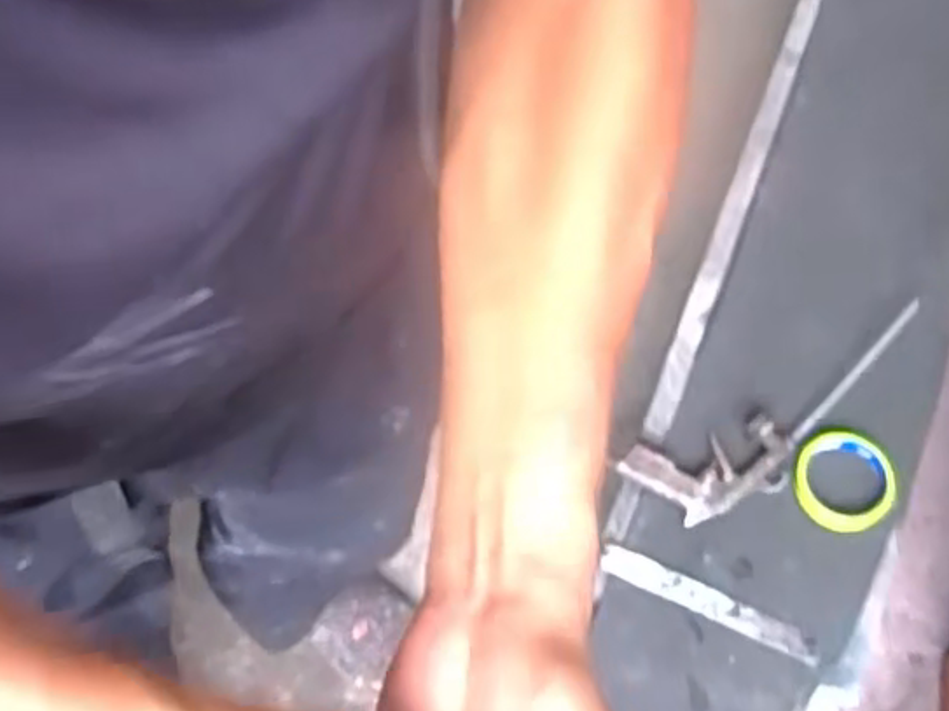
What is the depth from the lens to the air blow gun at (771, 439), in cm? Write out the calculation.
Opposite edges: (616, 472), (918, 313)
Physical size across the view ≈ 33.3 cm
Size in the image = √((918 - 616)² + (472 - 313)²) = 341 px
Focal length ≈ 1070 px
Distance = focal length × physical size / size in the image = 1070 × 33.3 / 341 = 104.5 cm
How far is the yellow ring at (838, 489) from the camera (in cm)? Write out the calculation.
Opposite edges: (843, 428), (843, 537)
Physical size across the view ≈ 10.3 cm
Size in the image = 537 - 428 = 109 px
Distance = focal length × physical size / size in the image = 1070 × 10.3 / 109 = 101.1 cm
